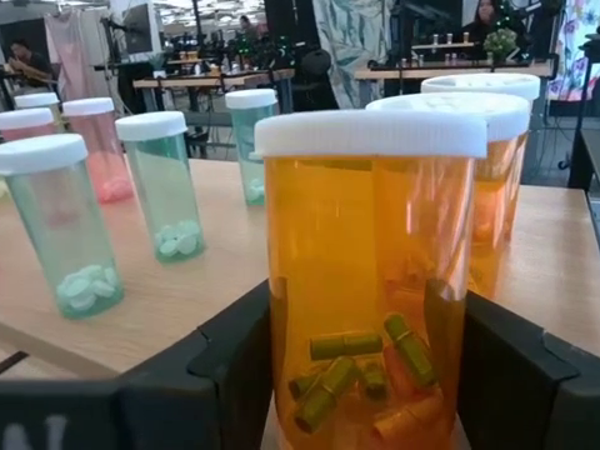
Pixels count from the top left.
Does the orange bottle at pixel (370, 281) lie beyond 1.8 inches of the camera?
Yes.
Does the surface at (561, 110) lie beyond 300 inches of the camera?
No.
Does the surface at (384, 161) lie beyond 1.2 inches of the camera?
Yes.
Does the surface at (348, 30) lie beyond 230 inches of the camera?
No.
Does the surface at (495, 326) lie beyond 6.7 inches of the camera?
No.
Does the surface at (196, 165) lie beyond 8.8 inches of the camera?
Yes.
